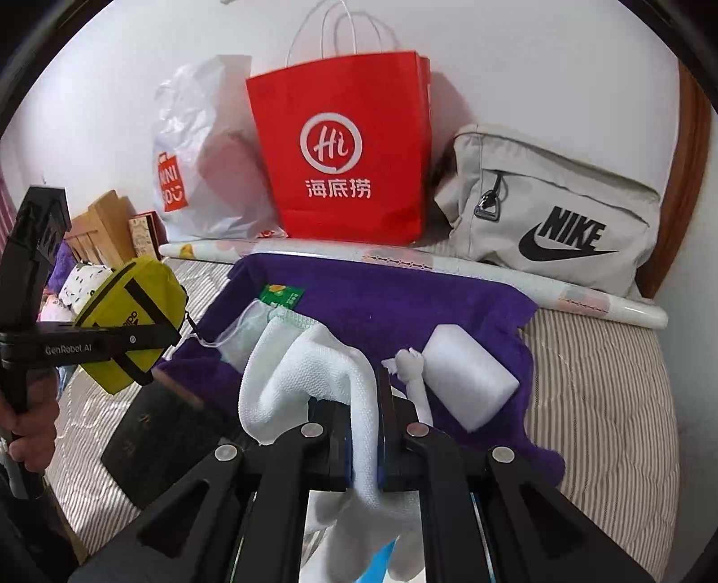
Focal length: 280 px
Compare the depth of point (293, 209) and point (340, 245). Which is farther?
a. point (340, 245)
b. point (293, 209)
b.
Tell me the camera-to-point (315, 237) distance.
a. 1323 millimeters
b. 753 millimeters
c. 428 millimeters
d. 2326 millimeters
c.
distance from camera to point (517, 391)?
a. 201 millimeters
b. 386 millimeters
a.
